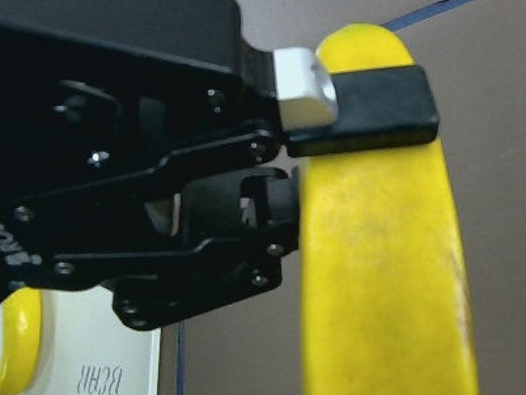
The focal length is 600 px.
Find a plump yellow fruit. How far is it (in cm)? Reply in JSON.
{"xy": [24, 305], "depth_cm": 70.1}
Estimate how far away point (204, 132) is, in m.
0.15
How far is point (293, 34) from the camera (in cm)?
53.7
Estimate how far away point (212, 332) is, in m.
0.53
